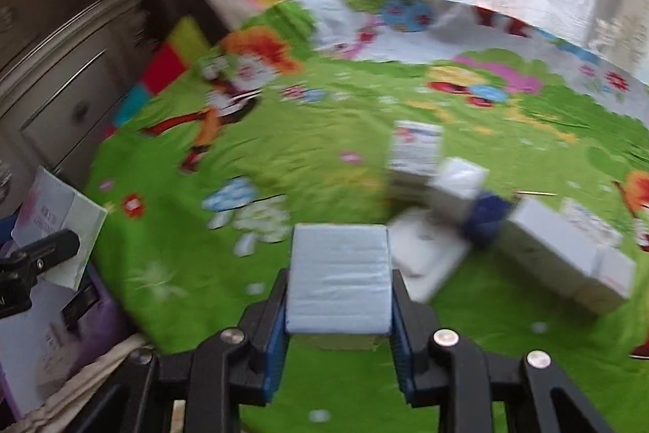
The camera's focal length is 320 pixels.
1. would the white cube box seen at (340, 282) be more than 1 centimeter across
Yes.
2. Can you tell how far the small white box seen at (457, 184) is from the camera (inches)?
About 9.1 inches.
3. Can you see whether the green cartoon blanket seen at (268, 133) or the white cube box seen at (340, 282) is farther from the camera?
The green cartoon blanket.
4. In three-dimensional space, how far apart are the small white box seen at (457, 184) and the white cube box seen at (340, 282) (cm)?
About 16.6 centimeters.
